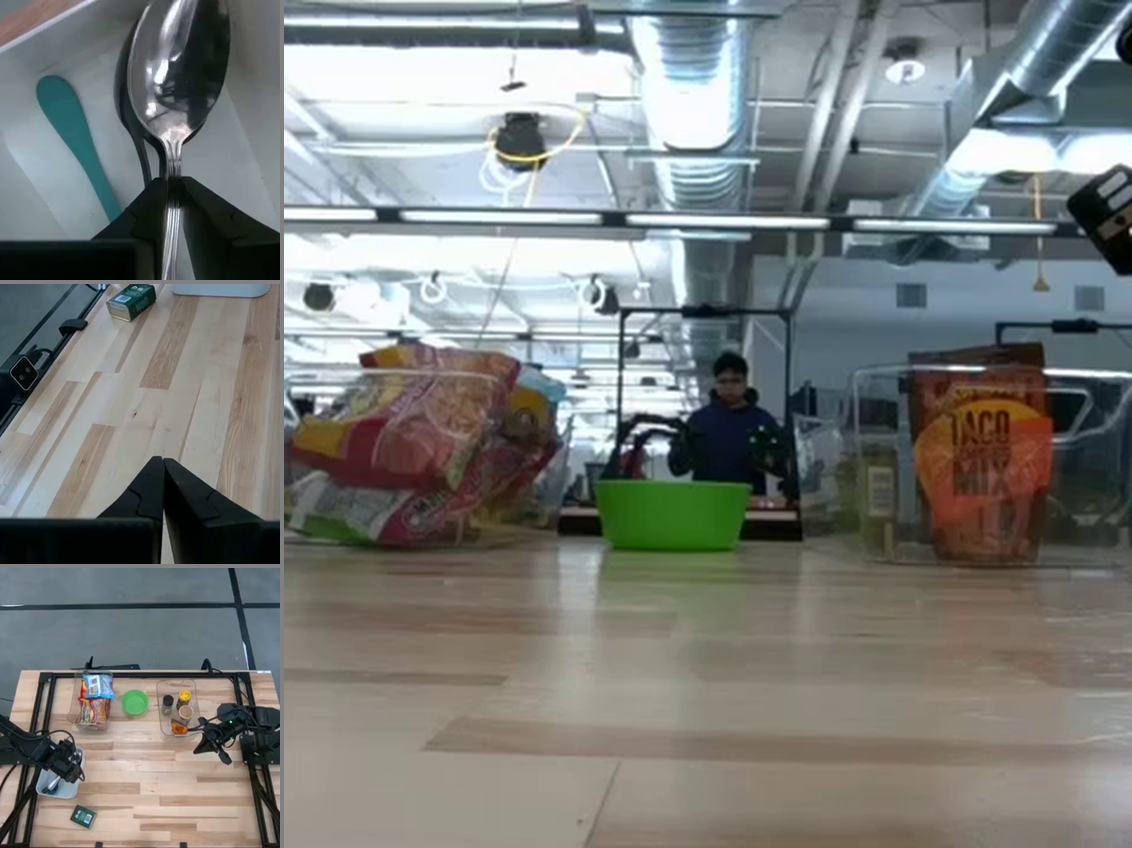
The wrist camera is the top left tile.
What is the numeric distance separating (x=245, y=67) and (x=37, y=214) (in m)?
0.143

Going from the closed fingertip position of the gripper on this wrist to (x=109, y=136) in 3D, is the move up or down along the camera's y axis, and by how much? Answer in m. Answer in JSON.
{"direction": "up", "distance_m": 0.022}

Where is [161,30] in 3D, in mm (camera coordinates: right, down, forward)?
(8, -40, 93)

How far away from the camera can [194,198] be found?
82mm

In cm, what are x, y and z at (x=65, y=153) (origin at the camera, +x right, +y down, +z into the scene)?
(-4.1, 0.7, 14.3)

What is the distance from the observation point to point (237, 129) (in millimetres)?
144

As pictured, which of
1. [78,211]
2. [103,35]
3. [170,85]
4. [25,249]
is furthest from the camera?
[78,211]

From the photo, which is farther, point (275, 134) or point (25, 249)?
point (275, 134)

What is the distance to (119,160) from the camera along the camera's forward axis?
0.474ft

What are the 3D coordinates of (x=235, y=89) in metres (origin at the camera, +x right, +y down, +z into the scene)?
(0.053, -0.028, 0.138)

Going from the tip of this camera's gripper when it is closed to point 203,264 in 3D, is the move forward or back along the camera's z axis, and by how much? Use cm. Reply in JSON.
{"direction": "back", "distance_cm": 3.5}

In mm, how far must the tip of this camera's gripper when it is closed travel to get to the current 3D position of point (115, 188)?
50

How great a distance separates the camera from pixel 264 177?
0.152 meters

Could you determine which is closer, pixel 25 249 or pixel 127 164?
pixel 25 249

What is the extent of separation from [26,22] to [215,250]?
132mm

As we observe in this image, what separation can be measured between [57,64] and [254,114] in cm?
11.2

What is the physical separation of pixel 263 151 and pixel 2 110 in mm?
150

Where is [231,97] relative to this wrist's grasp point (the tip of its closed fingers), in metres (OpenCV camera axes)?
(0.036, -0.044, 0.031)

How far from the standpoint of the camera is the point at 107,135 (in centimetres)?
14.1

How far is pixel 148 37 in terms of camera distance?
93 millimetres

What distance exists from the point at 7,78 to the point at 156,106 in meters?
0.086

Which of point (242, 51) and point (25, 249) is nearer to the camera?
point (25, 249)

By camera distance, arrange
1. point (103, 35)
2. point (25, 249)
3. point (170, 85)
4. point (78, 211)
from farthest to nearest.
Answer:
point (78, 211)
point (103, 35)
point (170, 85)
point (25, 249)

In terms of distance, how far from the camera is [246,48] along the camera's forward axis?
0.132 m

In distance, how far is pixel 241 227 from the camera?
0.062 m

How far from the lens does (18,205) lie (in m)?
0.148
